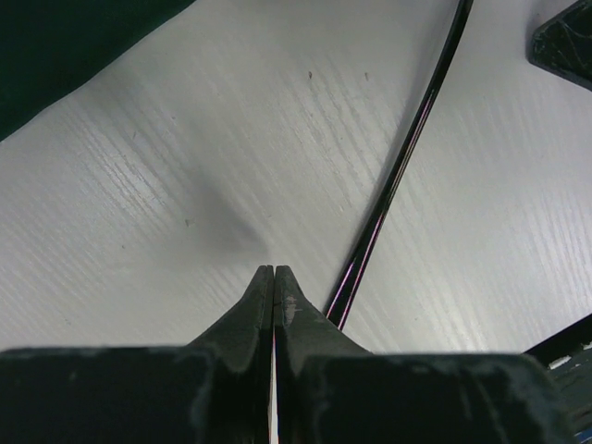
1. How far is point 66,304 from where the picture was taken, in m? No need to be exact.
Around 0.16 metres
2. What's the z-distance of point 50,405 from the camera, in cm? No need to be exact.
Around 3 centimetres
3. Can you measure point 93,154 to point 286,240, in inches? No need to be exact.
Around 3 inches
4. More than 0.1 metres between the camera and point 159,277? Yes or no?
Yes
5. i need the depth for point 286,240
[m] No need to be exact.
Around 0.16 metres
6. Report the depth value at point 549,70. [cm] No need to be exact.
Around 14 centimetres
